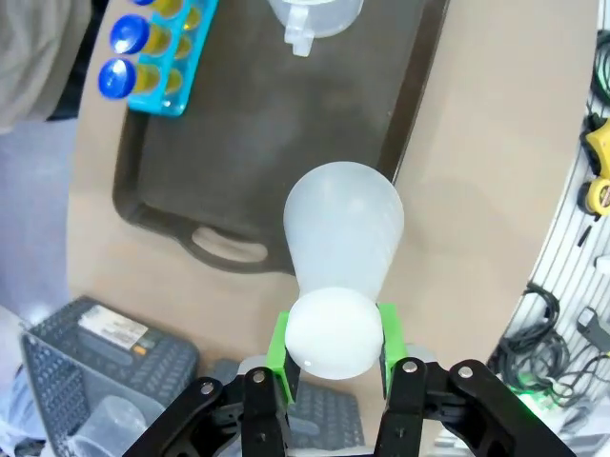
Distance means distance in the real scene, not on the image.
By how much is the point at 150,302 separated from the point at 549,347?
68.6cm

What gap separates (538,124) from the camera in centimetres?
31.7

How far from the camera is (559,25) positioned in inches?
10.92

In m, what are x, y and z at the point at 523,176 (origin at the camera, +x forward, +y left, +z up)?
(0.336, -0.245, 0.065)

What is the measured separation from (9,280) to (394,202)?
237.2 centimetres

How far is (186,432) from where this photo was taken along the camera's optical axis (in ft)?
0.285

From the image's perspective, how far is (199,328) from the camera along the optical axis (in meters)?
0.419

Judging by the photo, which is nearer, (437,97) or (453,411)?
(453,411)

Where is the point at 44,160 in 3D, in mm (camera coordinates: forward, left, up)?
(1325, 1293, 362)

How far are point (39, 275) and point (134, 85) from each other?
6.275 feet

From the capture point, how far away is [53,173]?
4.403ft

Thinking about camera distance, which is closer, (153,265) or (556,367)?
(153,265)

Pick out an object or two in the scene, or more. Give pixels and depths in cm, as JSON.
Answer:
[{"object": "flask", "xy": [342, 247], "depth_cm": 16.5}]

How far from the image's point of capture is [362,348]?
0.126 meters

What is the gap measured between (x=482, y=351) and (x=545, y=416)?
30.8cm

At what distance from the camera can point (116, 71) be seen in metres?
0.222

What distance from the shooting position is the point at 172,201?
367mm

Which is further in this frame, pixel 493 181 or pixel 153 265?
pixel 153 265
